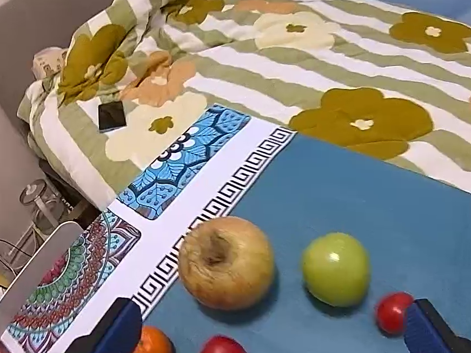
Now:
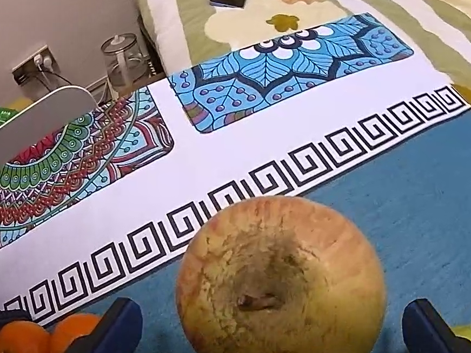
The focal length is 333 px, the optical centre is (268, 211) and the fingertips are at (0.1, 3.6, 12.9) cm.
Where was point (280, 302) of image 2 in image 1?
[224, 257]
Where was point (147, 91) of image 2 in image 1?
[109, 210]
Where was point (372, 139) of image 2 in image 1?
[243, 180]
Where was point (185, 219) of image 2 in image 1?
[166, 264]
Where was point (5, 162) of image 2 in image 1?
[35, 287]
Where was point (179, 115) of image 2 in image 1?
[135, 216]
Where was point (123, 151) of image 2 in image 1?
[113, 249]
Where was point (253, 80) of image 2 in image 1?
[167, 179]
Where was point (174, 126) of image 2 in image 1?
[136, 223]
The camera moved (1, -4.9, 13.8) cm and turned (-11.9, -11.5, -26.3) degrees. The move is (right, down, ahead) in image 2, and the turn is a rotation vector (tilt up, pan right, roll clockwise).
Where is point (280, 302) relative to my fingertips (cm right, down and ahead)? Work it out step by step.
Match in image 1: (224, 257)
Lens distortion: small
Without the rotation = (224, 257) rotated by (11.9, 11.5, 26.3) degrees = (289, 181)
Shift in y = 181 - 302 = -121 px
Pixels from centre = 181 - 211 = -30 px
Depth = (focal length × move down - pixels from centre × move ahead) / shift = (333 × (-4.9) - (-30) × 13.8) / (-121) = (-1631.7 - (-414)) / (-121) = -1217.7 / (-121) = 10.1 cm
Right of the camera = (x - centre x) × depth / focal length = (280 - 268) × 10.1 / 333 = 0.4 cm
Down from the camera = (y - centre y) × depth / focal length = (302 - 211) × 10.1 / 333 = 2.8 cm
From the fingertips = (right, down, depth) - fingertips = (0.4, 2.8, 10.1) - (0.1, 3.6, 12.9) = (0.3, -0.8, -2.8) cm
If I closed now, would that point be between the fingertips? maybe
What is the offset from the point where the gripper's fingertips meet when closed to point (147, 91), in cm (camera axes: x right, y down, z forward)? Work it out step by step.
Match in image 1: (109, 210)
Lens distortion: too large to triangulate
Depth ≈ 21.1 cm
Right of the camera ≈ -8.5 cm
Down from the camera ≈ -8.4 cm
From the fingertips = (right, down, depth) - fingertips = (-8.5, -8.4, 21.1) - (0.1, 3.6, 12.9) = (-8.6, -12.0, 8.2) cm
If I closed now, would that point be between the fingertips? no
